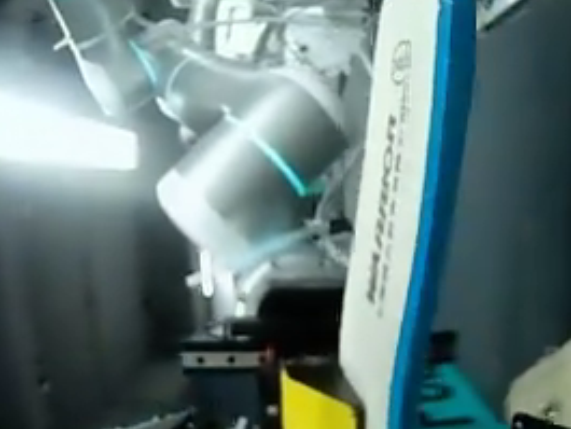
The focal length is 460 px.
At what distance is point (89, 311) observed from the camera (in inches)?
148.77

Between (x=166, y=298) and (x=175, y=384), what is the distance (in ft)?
3.271

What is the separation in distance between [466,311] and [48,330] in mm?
3474

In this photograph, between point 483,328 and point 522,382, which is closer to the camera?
point 522,382

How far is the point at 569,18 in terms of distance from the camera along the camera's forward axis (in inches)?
9.90

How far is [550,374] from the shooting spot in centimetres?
13.6

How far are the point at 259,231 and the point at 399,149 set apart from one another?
273 millimetres

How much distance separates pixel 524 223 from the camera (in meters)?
0.342

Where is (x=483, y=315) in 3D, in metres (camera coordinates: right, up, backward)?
(0.206, -0.104, -0.435)

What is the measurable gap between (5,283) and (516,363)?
3.214m

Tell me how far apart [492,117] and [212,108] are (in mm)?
273

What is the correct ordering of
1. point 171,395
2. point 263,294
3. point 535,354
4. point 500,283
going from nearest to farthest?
point 263,294
point 535,354
point 500,283
point 171,395

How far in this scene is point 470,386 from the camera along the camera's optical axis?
1.504ft

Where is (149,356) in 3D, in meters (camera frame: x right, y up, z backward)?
(-1.584, -1.569, -4.872)

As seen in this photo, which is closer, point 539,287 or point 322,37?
point 539,287

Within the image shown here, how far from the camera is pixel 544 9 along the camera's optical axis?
0.287m

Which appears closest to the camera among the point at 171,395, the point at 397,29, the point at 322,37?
the point at 397,29

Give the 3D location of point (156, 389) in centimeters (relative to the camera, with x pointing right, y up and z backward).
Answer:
(-149.5, -189.4, -470.1)

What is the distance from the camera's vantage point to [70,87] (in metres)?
3.373

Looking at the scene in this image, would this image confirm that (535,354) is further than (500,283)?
No

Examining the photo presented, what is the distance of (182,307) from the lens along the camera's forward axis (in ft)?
17.019

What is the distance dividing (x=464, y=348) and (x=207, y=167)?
0.357 meters

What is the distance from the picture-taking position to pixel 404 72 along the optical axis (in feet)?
0.332
